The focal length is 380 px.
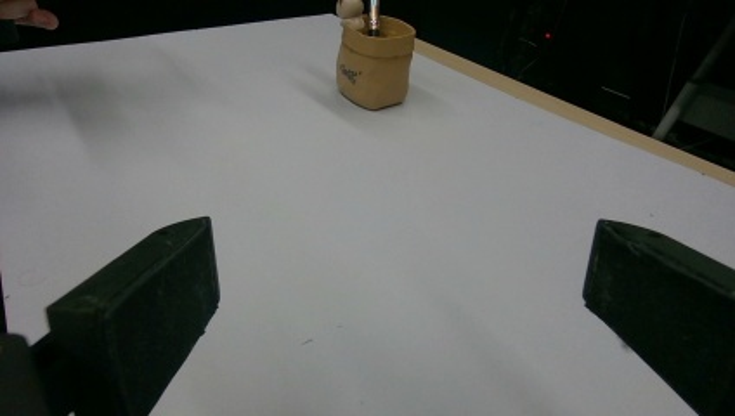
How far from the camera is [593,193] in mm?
322

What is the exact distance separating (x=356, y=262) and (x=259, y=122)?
19.9 cm

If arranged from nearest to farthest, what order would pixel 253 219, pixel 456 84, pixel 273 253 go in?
pixel 273 253, pixel 253 219, pixel 456 84

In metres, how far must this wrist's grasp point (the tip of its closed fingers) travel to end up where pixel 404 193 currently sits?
0.191

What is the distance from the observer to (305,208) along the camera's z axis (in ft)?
0.910

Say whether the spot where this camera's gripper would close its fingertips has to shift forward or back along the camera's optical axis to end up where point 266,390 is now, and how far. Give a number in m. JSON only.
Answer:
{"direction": "forward", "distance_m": 0.065}

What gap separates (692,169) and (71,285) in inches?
21.83

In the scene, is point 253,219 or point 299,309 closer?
point 299,309

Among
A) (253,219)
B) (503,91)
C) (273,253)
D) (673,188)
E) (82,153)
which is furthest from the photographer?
(503,91)

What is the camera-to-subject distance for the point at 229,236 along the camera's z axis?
25.0cm

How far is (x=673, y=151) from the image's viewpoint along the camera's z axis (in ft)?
1.380

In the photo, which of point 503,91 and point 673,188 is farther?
point 503,91

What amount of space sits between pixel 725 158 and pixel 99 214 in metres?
1.908

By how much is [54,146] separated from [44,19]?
0.147 metres

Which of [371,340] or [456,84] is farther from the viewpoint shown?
[456,84]

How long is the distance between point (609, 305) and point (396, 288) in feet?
0.508

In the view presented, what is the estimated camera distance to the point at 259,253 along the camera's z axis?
241 mm

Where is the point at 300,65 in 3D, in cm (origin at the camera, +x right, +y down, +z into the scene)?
(-8.6, -18.5, 49.0)

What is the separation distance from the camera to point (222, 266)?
23.2 centimetres

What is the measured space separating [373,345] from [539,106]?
415mm

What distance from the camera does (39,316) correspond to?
0.196 metres

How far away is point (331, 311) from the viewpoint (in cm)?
21.4

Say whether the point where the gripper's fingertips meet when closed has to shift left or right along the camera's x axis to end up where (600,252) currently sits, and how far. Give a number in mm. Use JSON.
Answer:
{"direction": "right", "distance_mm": 42}

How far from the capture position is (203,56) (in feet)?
1.595

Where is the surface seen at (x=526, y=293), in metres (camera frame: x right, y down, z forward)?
(0.099, 0.054, 0.234)

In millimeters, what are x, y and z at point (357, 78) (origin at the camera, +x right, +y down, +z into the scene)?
(-9, -133, 388)

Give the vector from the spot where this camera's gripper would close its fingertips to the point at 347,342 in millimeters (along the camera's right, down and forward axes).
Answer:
(-19, 65, 87)
